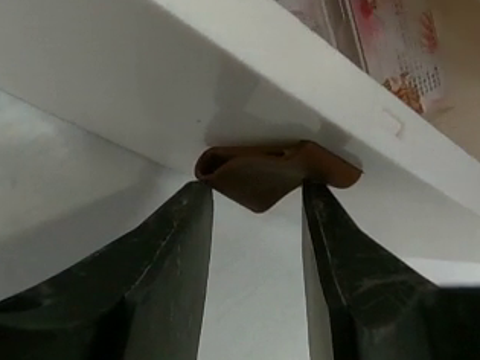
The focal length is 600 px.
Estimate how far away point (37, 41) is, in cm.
11.3
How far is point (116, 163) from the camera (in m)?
0.163
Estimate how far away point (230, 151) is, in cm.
14.1
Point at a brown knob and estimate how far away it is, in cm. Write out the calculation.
Pixel: (276, 168)
Opposite edges: (203, 181), (361, 170)
Span in pixels = sqrt((361 - 203)^2 + (181 - 170)^2) = 158 px
True span: about 3.8 cm
Depth = focal length * true span / span in pixels = 600 * 3.8 / 158 = 14.4 cm
